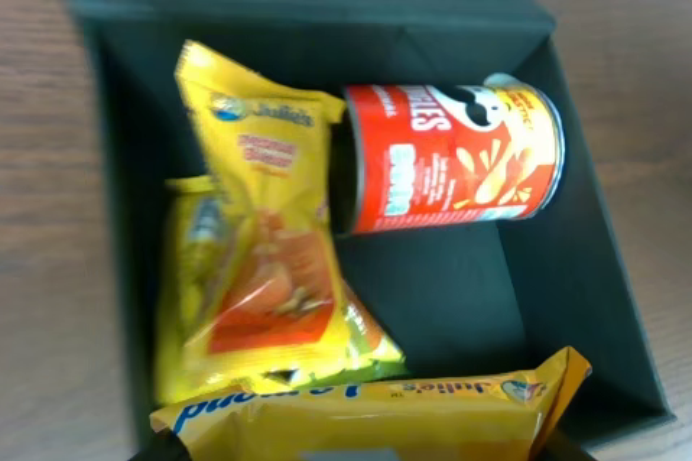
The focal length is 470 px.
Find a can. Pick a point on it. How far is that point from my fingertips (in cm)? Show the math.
Where the fingertips would meet: at (360, 426), depth ~ 9.5 cm
Can: at (458, 145), depth ~ 19.7 cm
Ahead = object depth - fingertip depth = 19.7 - 9.5 = 10.2 cm
Right of the fingertips ~ 4.0 cm
Down from the fingertips ~ -8.2 cm
Total distance = sqrt(ahead**2 + right**2 + down**2) = sqrt(10.2**2 + 4.0**2 + (-8.2)**2) = 13.7 cm
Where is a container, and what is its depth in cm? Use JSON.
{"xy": [487, 294], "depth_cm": 26.3}
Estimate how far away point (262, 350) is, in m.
0.17
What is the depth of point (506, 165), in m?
0.21
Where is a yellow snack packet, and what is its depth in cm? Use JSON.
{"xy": [413, 448], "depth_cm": 7.4}
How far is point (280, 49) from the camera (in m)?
0.19
